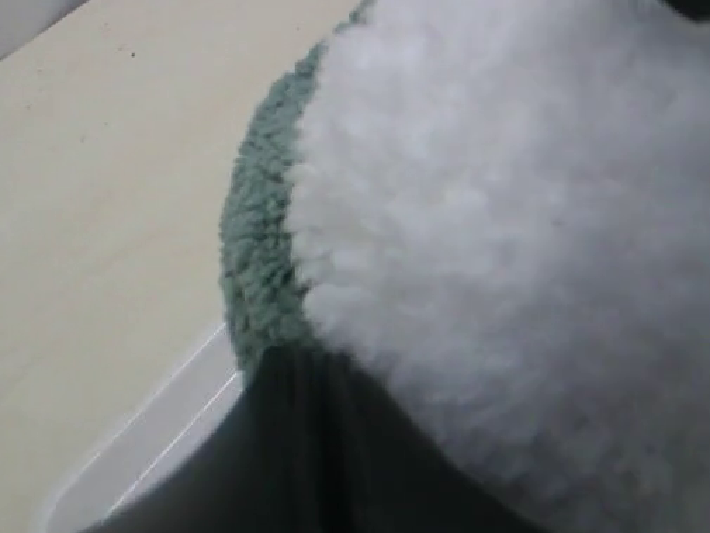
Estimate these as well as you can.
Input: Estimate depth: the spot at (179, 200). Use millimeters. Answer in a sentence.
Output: In this image, the depth of the spot at (179, 200) is roughly 305mm.
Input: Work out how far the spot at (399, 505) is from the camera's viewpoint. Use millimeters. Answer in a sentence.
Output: In this image, the depth of the spot at (399, 505) is roughly 71mm.
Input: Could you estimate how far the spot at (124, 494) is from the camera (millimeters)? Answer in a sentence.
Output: The spot at (124, 494) has a depth from the camera of 235mm.
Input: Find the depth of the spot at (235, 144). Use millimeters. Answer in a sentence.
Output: The camera sees the spot at (235, 144) at a depth of 319mm.
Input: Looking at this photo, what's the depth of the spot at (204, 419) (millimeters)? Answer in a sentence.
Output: Seen from the camera, the spot at (204, 419) lies at a depth of 247mm.
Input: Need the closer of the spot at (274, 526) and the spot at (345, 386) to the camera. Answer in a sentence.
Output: Comparing how far the spot at (274, 526) and the spot at (345, 386) are from the camera, the nearer is the spot at (274, 526).
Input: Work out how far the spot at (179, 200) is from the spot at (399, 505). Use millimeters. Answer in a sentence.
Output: The spot at (399, 505) lies at a distance from the spot at (179, 200) of about 254mm.
